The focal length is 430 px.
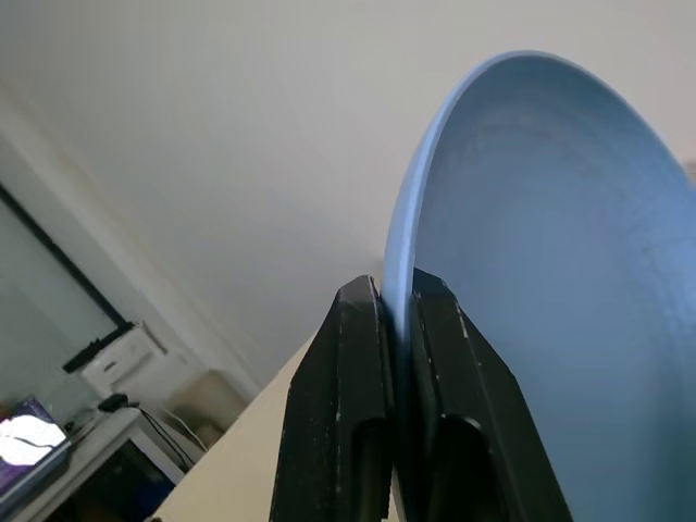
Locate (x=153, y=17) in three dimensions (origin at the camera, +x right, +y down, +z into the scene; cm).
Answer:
(-37.0, -47.3, 82.8)

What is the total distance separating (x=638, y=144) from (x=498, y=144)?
0.280 ft

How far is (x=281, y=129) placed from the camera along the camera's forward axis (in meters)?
0.854

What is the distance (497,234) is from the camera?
0.468ft

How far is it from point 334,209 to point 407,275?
84.0cm

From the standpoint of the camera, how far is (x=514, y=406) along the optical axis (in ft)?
0.205

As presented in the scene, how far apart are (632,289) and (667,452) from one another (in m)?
0.065

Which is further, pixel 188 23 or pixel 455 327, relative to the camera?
pixel 188 23

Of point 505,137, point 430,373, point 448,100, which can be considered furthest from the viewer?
point 505,137

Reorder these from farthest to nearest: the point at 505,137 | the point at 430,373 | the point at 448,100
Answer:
the point at 505,137 > the point at 448,100 > the point at 430,373

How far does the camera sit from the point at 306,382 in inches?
2.55

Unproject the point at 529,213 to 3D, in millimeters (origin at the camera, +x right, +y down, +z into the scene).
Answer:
(67, -17, 155)

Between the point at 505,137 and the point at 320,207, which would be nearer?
the point at 505,137

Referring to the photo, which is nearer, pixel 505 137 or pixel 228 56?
pixel 505 137

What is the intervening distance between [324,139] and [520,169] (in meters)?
0.713

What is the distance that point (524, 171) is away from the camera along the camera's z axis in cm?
15.2

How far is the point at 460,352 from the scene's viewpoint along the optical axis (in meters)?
0.066

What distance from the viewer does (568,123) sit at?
16.3 cm

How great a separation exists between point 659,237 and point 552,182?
2.71 inches

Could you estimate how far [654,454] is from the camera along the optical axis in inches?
6.26

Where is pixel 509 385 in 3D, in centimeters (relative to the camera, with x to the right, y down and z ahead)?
(2.5, 1.9, 6.4)

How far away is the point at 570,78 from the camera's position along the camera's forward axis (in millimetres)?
152
